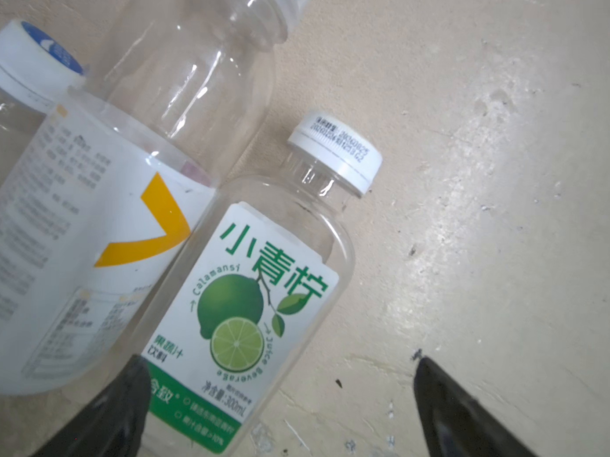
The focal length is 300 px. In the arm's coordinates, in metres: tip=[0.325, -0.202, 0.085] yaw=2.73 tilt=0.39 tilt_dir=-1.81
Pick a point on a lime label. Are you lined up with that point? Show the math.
Lime label: at (264, 295)
Going straight down, the gripper lands at: (290, 326)
Offset right in the image ≈ -0.010 m
Offset up in the image ≈ 0.013 m
Image right, in the arm's axes = (cos(yaw), sin(yaw)) = (cos(2.73), sin(2.73)) = (-0.916, 0.400)
Image up, in the arm's axes = (-sin(yaw), cos(yaw)) = (-0.400, -0.916)
Move = offset right × image right + offset up × image up = -0.010 × (-0.916, 0.400) + 0.013 × (-0.400, -0.916) = (0.004, -0.016) m
Goal = tip + move = (0.325, -0.202) + (0.004, -0.016) = (0.329, -0.218) m
Distance to move = √(0.004² + (-0.016)²) = 0.016 m
Lined up (within 0.02 m)? 0.016 < 0.02, so yes
